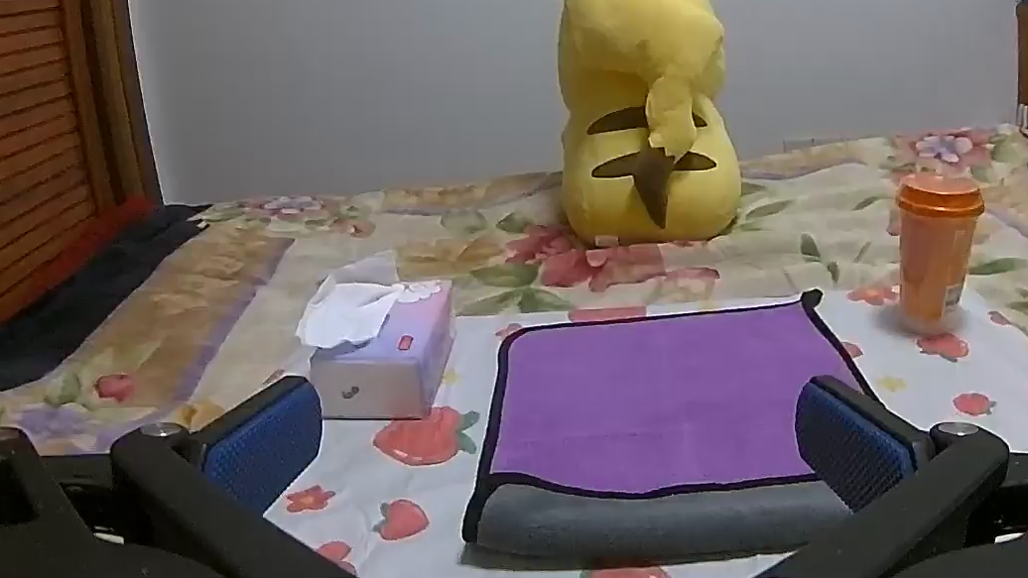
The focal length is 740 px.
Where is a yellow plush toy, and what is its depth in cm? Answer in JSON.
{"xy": [647, 155], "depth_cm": 87.3}
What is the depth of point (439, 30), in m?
1.851
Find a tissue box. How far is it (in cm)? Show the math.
Position in the image: (383, 378)
Opposite edges: (379, 333), (417, 417)
Size in the image = √((417 − 379)² + (417 − 333)²) = 92 px
Physical size ≈ 7.2 cm
Depth = focal length × physical size ÷ size in the image = 740 × 7.2 ÷ 92 = 57.9 cm
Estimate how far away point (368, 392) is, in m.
0.549
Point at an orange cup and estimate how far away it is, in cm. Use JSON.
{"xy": [940, 212], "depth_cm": 56.8}
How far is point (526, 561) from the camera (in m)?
0.396
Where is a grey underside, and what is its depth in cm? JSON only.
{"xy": [780, 517], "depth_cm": 39.1}
